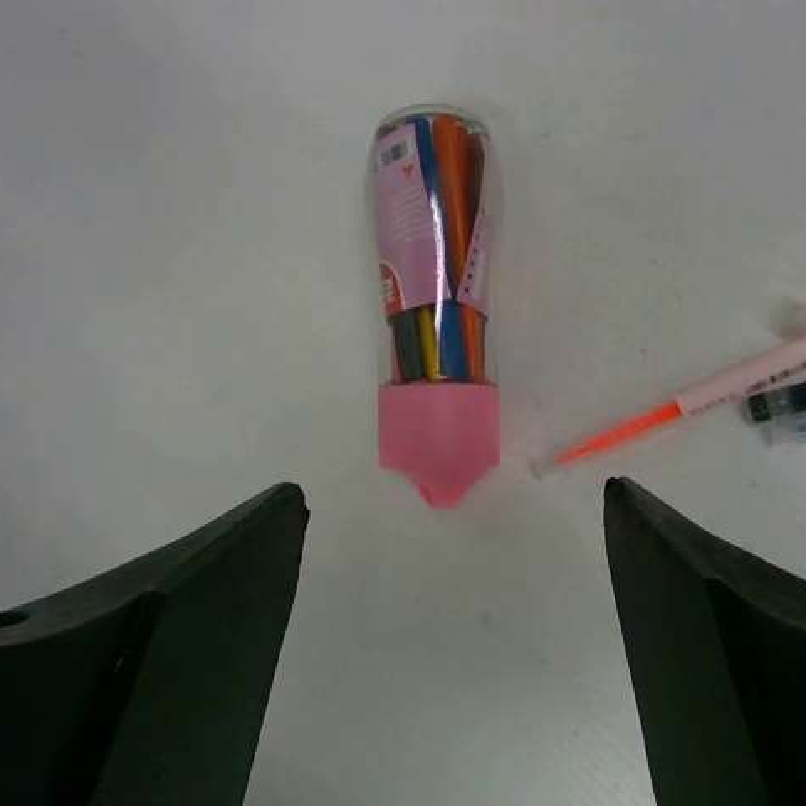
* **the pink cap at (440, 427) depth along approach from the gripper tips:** 2.0 in.
